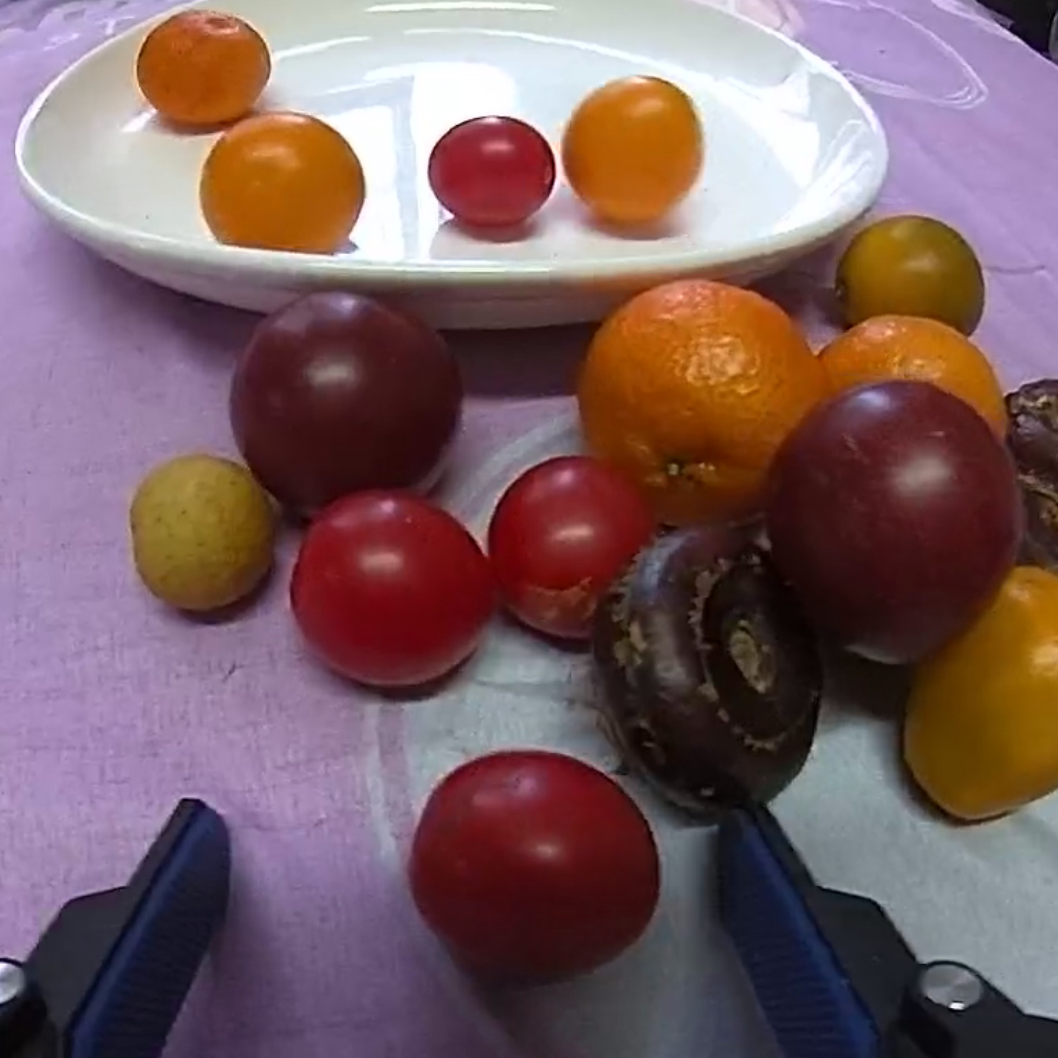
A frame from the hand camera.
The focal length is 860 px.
Operator: Split the photo with one vertical cut so the red tomato @ column 394, row 598 and the tangerine @ column 694, row 379 land in different parts: is the tangerine @ column 694, row 379 in the right or left part?
Robot: right
Operator: If the robot grabbed the red tomato @ column 394, row 598 when it meant to grab the tangerine @ column 694, row 379, did it err to the left or right?
Robot: left
